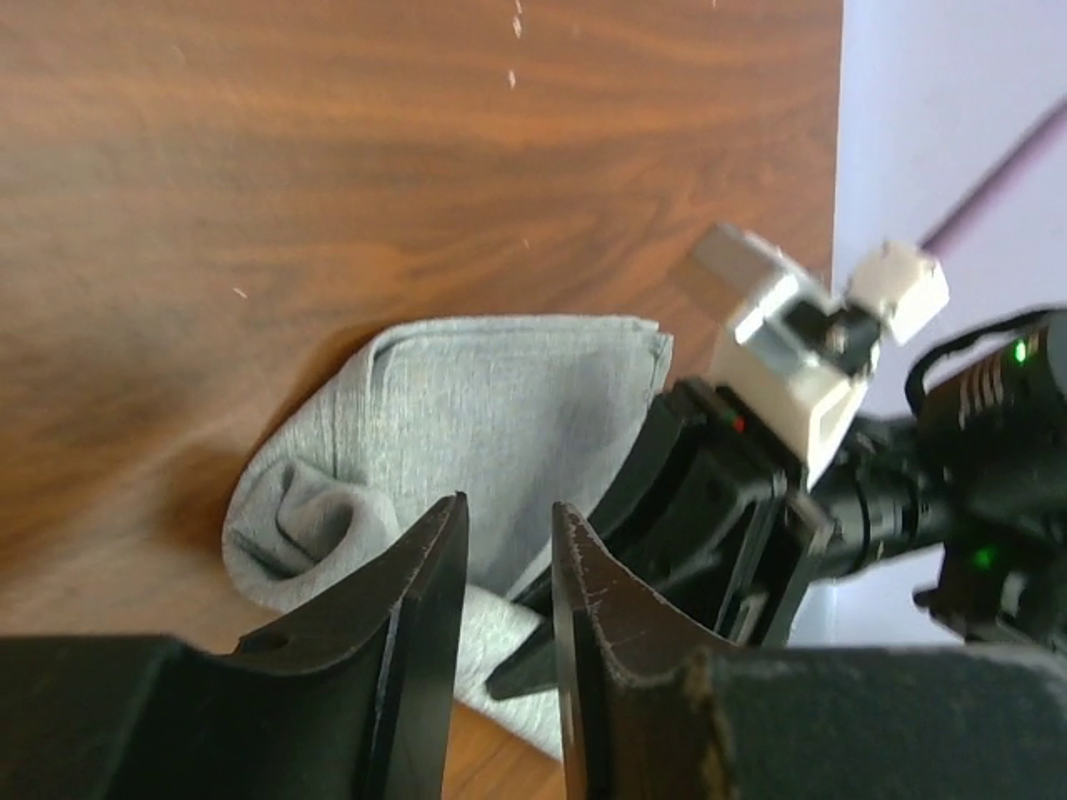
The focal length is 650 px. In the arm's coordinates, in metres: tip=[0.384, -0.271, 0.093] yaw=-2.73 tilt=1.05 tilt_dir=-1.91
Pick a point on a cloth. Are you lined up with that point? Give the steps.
Cloth: pixel (517, 412)
Going straight down, the gripper lands at: (313, 458)
Gap right in the picture ≈ 0.097 m
Gap up in the picture ≈ 0.001 m
Picture right, in the arm's axes = (cos(yaw), sin(yaw)) = (cos(-2.73), sin(-2.73)) = (-0.916, -0.400)
Picture up, in the arm's axes = (-sin(yaw), cos(yaw)) = (0.400, -0.916)
Move = gap right × picture right + gap up × picture up = 0.097 × (-0.916, -0.400) + 0.001 × (0.400, -0.916) = (-0.088, -0.040) m
Goal = tip + move = (0.384, -0.271) + (-0.088, -0.040) = (0.296, -0.311) m
Length of the move = √((-0.088)² + (-0.040)²) = 0.097 m
Lined up (within 0.02 m)? 0.097 ≥ 0.02, so no
